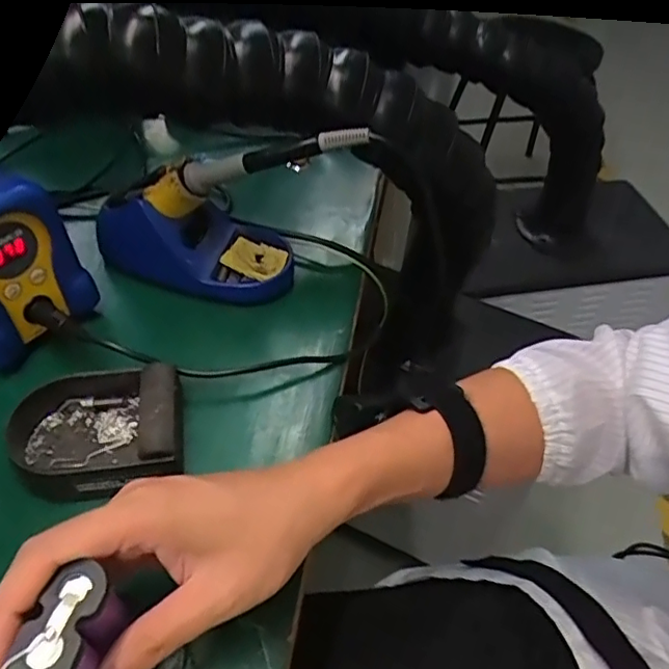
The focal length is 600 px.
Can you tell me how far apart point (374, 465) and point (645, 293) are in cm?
96.5

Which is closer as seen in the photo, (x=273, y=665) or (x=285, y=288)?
(x=273, y=665)

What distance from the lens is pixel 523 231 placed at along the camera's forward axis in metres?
1.161

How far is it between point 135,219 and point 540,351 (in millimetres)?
311

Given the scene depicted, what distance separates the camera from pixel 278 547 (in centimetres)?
27.6

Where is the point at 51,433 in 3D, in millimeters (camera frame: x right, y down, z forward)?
(-183, 64, 391)

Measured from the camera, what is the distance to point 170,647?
0.848 ft

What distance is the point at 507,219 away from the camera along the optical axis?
3.738 feet

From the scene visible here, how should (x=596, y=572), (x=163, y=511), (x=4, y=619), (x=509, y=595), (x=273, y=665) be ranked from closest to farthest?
(x=4, y=619) < (x=163, y=511) < (x=273, y=665) < (x=509, y=595) < (x=596, y=572)

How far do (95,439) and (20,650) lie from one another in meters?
0.178

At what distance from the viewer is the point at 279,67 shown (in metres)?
0.449

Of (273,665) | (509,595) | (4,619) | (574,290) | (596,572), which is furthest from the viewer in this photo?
(574,290)

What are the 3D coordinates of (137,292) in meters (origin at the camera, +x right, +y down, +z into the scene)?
(-0.165, -0.035, 0.508)

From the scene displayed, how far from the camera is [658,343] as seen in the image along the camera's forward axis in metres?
0.340

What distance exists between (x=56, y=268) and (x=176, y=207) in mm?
96

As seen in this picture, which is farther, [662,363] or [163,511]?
[662,363]

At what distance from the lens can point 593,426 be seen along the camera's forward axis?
35.3cm

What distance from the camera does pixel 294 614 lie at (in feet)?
1.071

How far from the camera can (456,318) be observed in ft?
2.958

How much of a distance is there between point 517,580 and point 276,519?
28.0 cm

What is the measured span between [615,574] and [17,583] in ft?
1.444

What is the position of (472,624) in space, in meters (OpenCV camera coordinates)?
(0.102, 0.216, 0.449)

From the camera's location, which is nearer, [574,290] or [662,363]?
[662,363]
